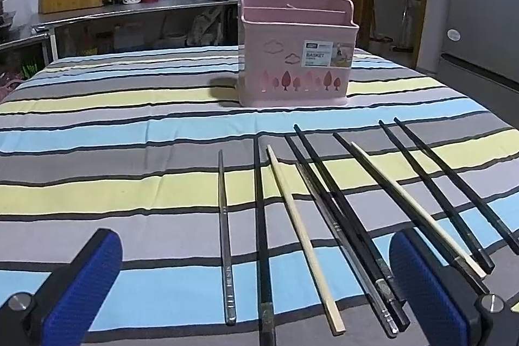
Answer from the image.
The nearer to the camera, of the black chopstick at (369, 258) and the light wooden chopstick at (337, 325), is the light wooden chopstick.
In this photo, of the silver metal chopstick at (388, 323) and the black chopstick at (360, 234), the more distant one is the black chopstick.
